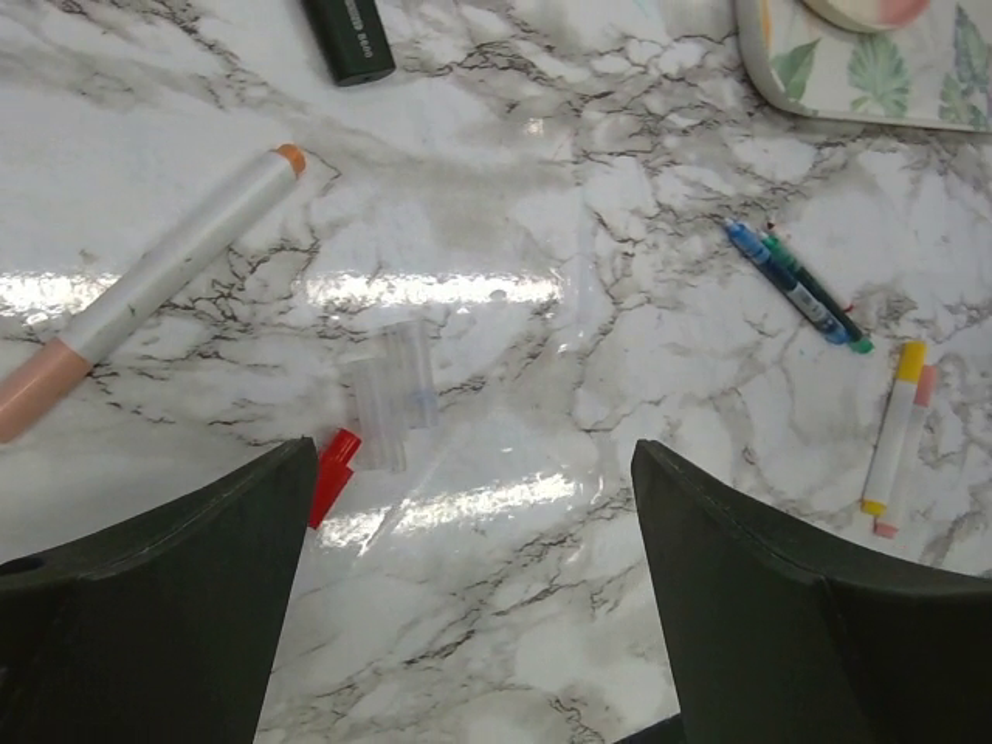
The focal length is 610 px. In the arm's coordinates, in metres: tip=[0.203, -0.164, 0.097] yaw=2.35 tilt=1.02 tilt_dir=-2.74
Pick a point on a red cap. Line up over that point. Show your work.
Red cap: pixel (332, 468)
Where the gripper would land: (366, 440)
Offset right in the image ≈ -0.015 m
Offset up in the image ≈ -0.009 m
Image right, in the arm's axes = (cos(yaw), sin(yaw)) = (cos(2.35), sin(2.35)) = (-0.703, 0.711)
Image up, in the arm's axes = (-sin(yaw), cos(yaw)) = (-0.711, -0.703)
Move = offset right × image right + offset up × image up = -0.015 × (-0.703, 0.711) + (-0.009) × (-0.711, -0.703) = (0.017, -0.004) m
Goal = tip + move = (0.203, -0.164) + (0.017, -0.004) = (0.220, -0.168) m
Distance to move = √(0.017² + (-0.004)²) = 0.017 m
Lined up before the move (within 0.02 m)? 0.017 < 0.02, so yes
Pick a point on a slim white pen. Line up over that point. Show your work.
Slim white pen: pixel (39, 383)
Where the gripper would land: (366, 440)
Offset right in the image ≈ -0.096 m
Offset up in the image ≈ 0.019 m
Image right, in the arm's axes = (cos(yaw), sin(yaw)) = (cos(2.35), sin(2.35)) = (-0.703, 0.711)
Image up, in the arm's axes = (-sin(yaw), cos(yaw)) = (-0.711, -0.703)
Move = offset right × image right + offset up × image up = -0.096 × (-0.703, 0.711) + 0.019 × (-0.711, -0.703) = (0.054, -0.082) m
Goal = tip + move = (0.203, -0.164) + (0.054, -0.082) = (0.257, -0.246) m
Distance to move = √(0.054² + (-0.082)²) = 0.098 m
Lined up before the move (within 0.02 m)? 0.098 ≥ 0.02, so no
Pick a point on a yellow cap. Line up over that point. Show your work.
Yellow cap: pixel (915, 352)
Where the gripper would land: (366, 440)
Offset right in the image ≈ 0.374 m
Offset up in the image ≈ 0.046 m
Image right, in the arm's axes = (cos(yaw), sin(yaw)) = (cos(2.35), sin(2.35)) = (-0.703, 0.711)
Image up, in the arm's axes = (-sin(yaw), cos(yaw)) = (-0.711, -0.703)
Move = offset right × image right + offset up × image up = 0.374 × (-0.703, 0.711) + 0.046 × (-0.711, -0.703) = (-0.296, 0.234) m
Goal = tip + move = (0.203, -0.164) + (-0.296, 0.234) = (-0.093, 0.070) m
Distance to move = √((-0.296)² + 0.234²) = 0.377 m
Lined up before the move (within 0.02 m)? 0.377 ≥ 0.02, so no
